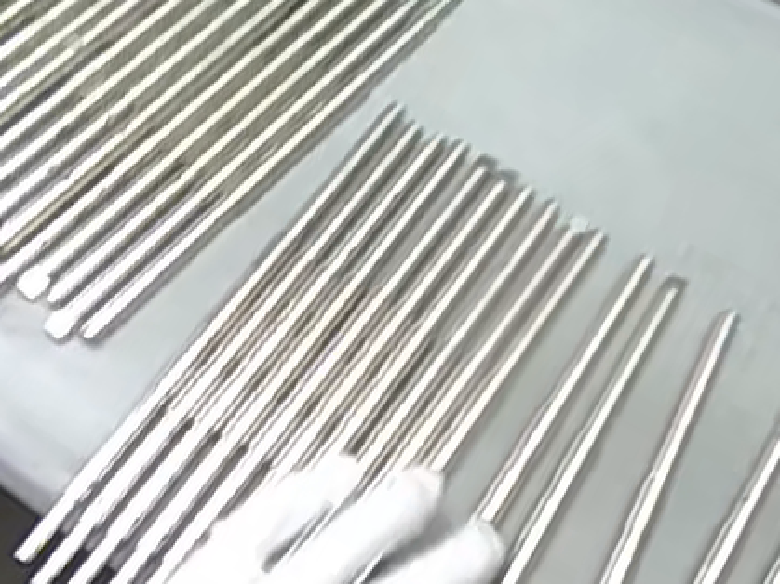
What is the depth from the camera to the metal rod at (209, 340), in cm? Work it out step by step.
Opposite edges: (399, 116), (21, 563)
Physical span across the view ~ 20.7 cm
Span in pixels = sqrt((399 - 21)**2 + (563 - 116)**2) = 585 px
Focal length ~ 1150 px
Distance from the camera = focal length * physical span / span in pixels = 1150 * 20.7 / 585 = 40.7 cm
